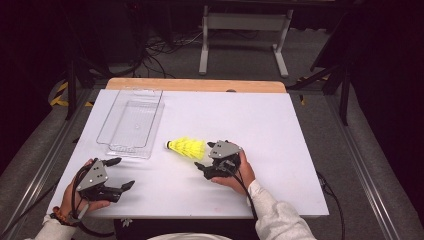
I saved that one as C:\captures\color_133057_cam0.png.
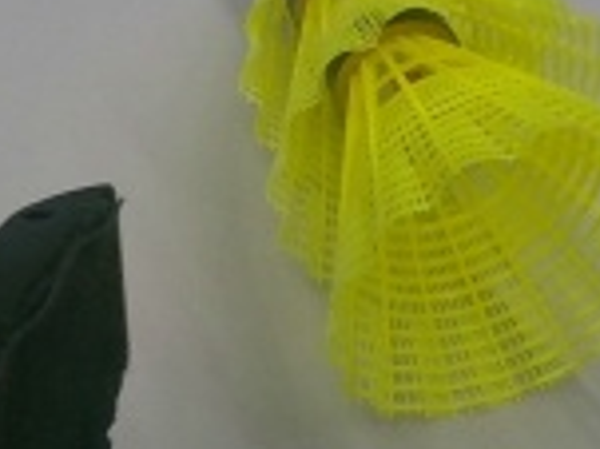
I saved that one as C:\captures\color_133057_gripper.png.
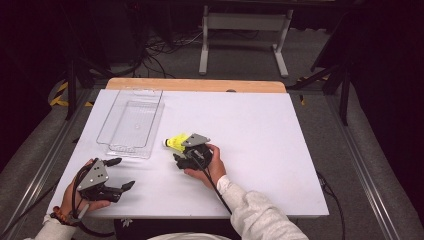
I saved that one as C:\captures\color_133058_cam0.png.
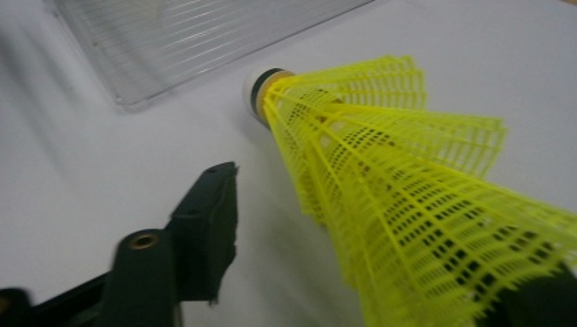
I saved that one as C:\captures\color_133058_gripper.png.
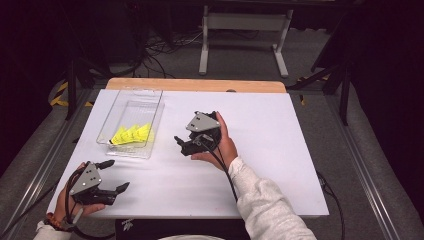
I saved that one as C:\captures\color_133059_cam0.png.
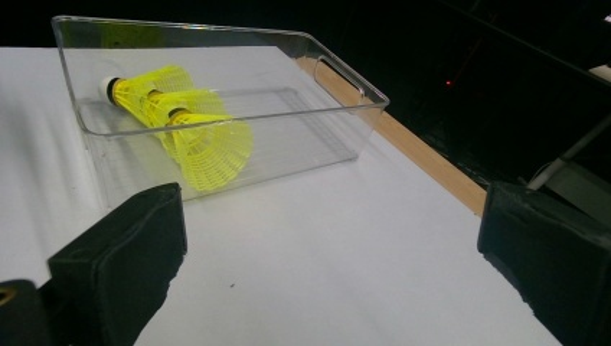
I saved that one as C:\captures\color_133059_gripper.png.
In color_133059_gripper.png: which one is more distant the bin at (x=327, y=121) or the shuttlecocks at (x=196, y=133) Measured from the camera, the farther of the bin at (x=327, y=121) and the shuttlecocks at (x=196, y=133) is the bin.
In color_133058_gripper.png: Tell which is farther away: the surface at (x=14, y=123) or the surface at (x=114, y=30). For the surface at (x=14, y=123) versus the surface at (x=114, y=30), the deeper object is the surface at (x=114, y=30).
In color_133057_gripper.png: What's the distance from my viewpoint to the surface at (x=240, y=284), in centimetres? The distance between the lens and the surface at (x=240, y=284) is 16.3 cm.
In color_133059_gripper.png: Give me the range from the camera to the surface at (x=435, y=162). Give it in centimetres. The depth of the surface at (x=435, y=162) is 44.1 cm.
